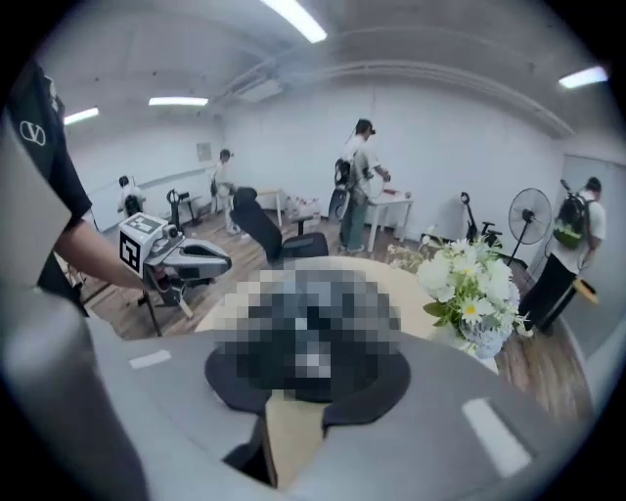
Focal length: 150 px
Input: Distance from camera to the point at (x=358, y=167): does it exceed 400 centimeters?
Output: Nope.
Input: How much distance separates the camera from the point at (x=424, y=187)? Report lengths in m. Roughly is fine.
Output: Roughly 2.15 meters from the viewpoint.
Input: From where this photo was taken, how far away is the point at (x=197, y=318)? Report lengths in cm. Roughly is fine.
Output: The depth is 120 centimeters.
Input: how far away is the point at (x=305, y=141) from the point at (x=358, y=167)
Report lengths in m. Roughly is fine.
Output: I'd say 1.89 meters.
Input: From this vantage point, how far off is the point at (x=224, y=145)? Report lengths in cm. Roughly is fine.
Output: Its depth is about 387 centimeters.
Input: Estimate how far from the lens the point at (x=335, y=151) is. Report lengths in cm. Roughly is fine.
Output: It's about 260 centimeters away.
